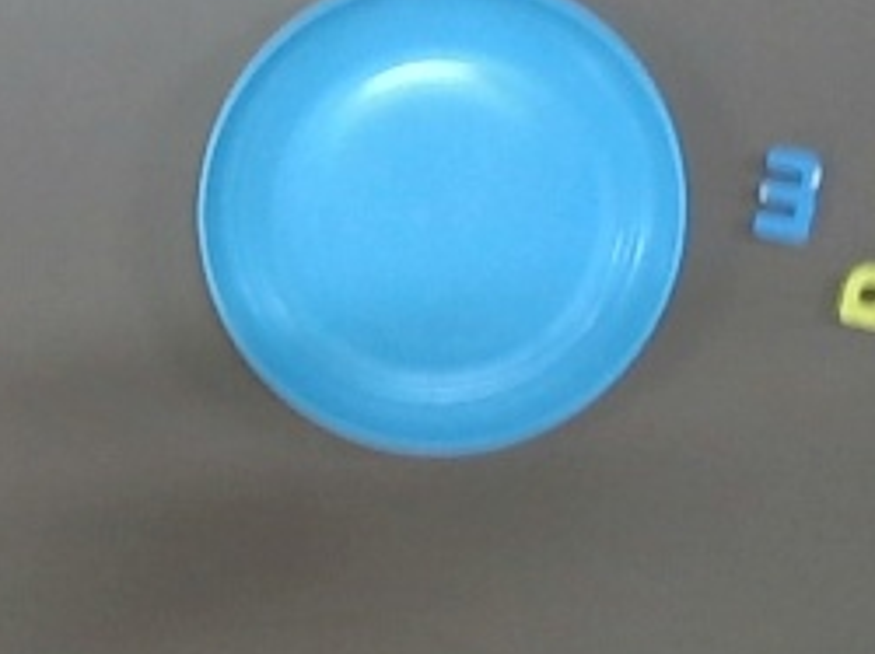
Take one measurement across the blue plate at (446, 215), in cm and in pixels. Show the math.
Physical size ≈ 19.5 cm
Opposite edges: (201, 211), (684, 211)
Size in pixels = 684 − 201 = 483 px
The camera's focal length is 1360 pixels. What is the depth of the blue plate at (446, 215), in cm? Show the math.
Distance = focal length × physical size ÷ size in pixels = 1360 × 19.5 ÷ 483 = 54.9 cm
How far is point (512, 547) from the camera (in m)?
0.590
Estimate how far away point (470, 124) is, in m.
0.561
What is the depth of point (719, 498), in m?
0.586
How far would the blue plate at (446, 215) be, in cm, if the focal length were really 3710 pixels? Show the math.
Distance = focal length × physical size ÷ size in pixels = 3710 × 19.5 ÷ 483 = 149.8 cm
